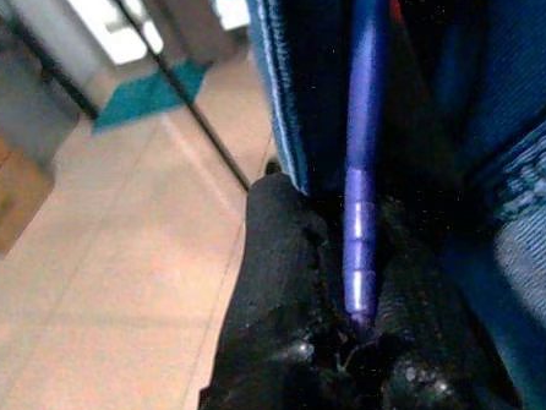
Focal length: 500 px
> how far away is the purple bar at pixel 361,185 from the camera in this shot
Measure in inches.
From the lens, the purple bar at pixel 361,185 is about 2.6 inches away.
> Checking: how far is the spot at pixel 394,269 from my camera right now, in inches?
The camera's distance to the spot at pixel 394,269 comes out to 2.6 inches.
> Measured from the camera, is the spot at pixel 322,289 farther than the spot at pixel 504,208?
nope
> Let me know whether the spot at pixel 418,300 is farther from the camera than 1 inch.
yep
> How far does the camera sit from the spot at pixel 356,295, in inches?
By my estimate, the spot at pixel 356,295 is 2.5 inches from the camera.
